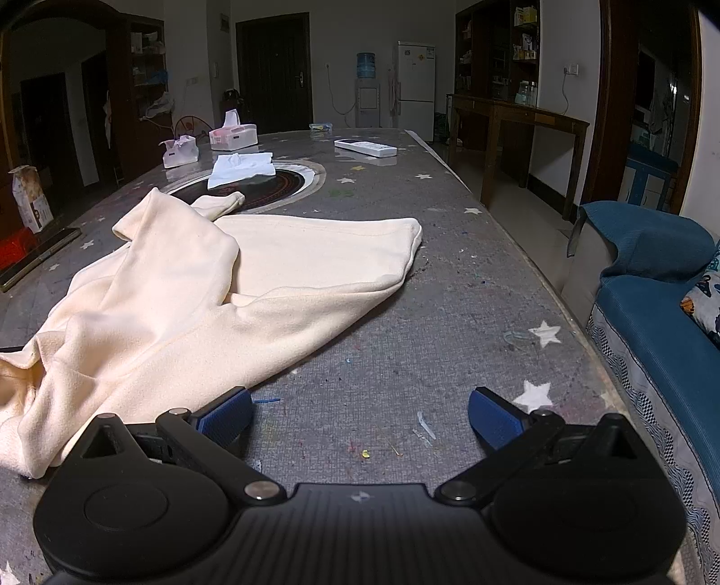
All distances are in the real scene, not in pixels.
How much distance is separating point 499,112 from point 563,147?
79.2cm

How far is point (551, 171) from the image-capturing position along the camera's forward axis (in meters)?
2.221

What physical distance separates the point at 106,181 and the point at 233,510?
15.738 feet

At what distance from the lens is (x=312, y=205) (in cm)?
36.3

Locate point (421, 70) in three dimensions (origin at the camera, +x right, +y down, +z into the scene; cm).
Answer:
(79.3, -310.9, 344.4)

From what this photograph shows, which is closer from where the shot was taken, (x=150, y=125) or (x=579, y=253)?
(x=579, y=253)

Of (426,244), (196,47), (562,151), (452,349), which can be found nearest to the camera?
(452,349)

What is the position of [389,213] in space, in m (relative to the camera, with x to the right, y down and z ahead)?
(0.032, -0.104, 0.342)

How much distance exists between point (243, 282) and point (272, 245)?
2.09 inches

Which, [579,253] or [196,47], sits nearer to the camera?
[579,253]

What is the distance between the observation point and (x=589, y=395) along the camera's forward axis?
0.493ft

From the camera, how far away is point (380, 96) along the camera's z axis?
12.871ft

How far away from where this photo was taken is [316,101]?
398.4 centimetres

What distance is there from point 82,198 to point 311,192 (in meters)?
4.602

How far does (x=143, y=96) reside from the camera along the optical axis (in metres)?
2.606

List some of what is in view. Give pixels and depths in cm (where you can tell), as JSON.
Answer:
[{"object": "garment", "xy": [215, 287], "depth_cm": 19.2}, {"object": "blue sofa", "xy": [652, 292]}, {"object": "table", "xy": [449, 314], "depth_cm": 20.7}]

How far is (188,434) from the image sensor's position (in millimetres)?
74

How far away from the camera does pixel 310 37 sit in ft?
11.188
